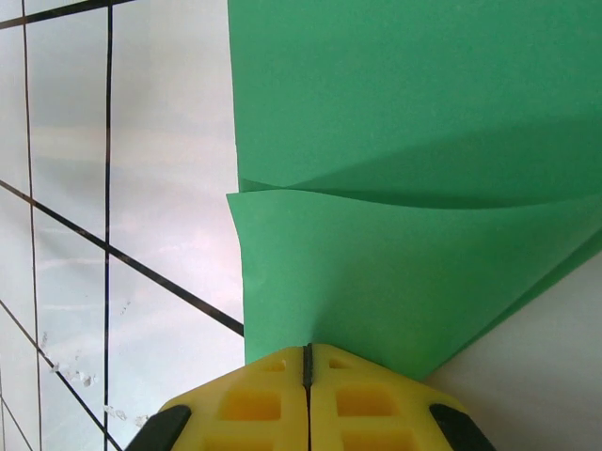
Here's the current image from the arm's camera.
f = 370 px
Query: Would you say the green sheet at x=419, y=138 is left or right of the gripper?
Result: right
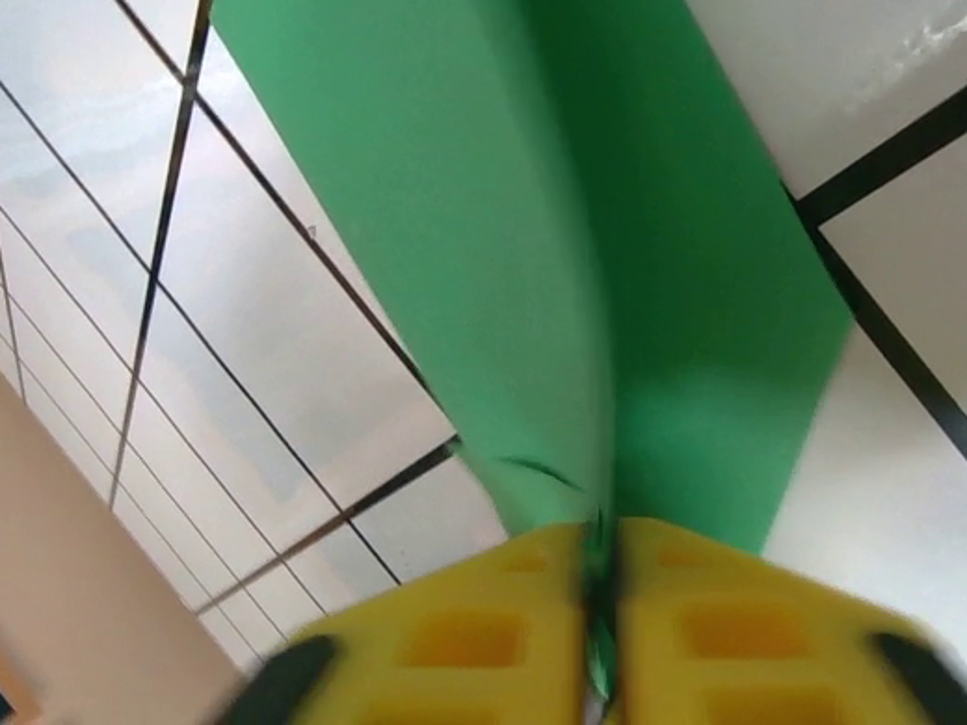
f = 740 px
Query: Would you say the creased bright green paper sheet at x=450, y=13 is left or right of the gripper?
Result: left
